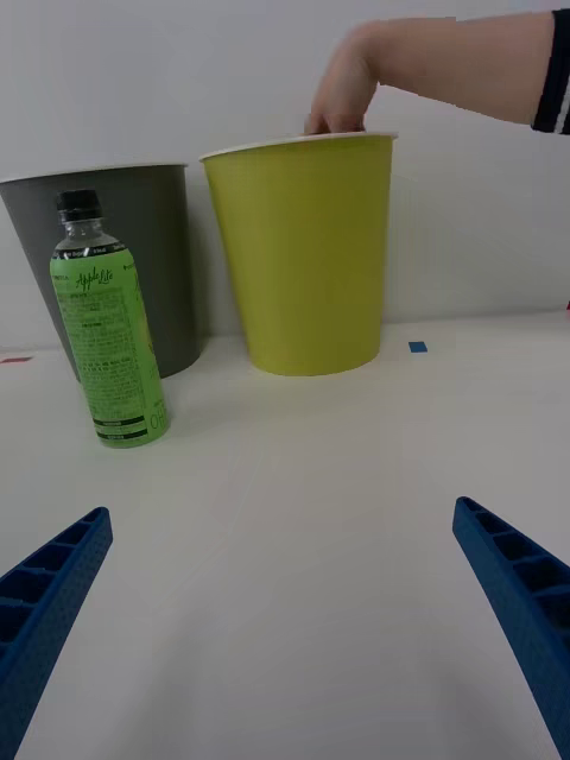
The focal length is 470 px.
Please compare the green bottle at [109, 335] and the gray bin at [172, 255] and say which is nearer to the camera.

green bottle

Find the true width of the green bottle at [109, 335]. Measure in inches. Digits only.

2.5

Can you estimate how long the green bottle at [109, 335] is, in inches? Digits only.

8.1

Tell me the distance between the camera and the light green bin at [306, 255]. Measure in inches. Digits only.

17.7

